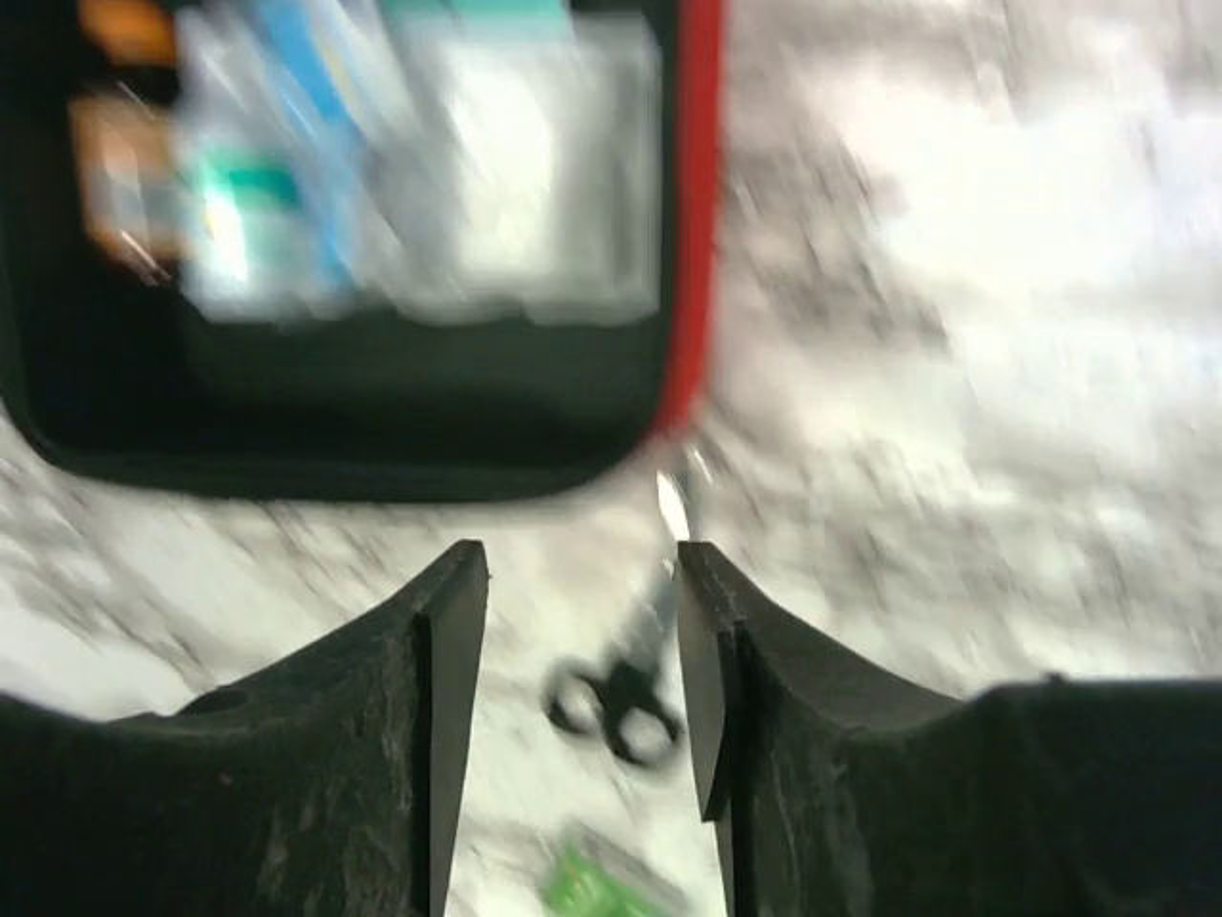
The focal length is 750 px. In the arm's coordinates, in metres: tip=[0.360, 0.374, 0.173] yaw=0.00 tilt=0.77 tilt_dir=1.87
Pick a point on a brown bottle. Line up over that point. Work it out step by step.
Brown bottle: at (121, 115)
Spot straight below the gripper: (696, 452)
Gap right in the picture ≈ -0.208 m
Gap up in the picture ≈ 0.126 m
Picture right, in the arm's axes = (cos(yaw), sin(yaw)) = (cos(0.00), sin(0.00)) = (1.000, 0.000)
Picture up, in the arm's axes = (-sin(yaw), cos(yaw)) = (0.000, 1.000)
Move = gap right · picture right + gap up · picture up = -0.208 · (1.000, 0.000) + 0.126 · (0.000, 1.000) = (-0.208, 0.126) m
Target = tip + move = (0.360, 0.374) + (-0.208, 0.126) = (0.152, 0.500) m
Distance to move = √((-0.208)² + 0.126²) = 0.243 m
Lined up already (within 0.02 m)? 0.243 ≥ 0.02, so no
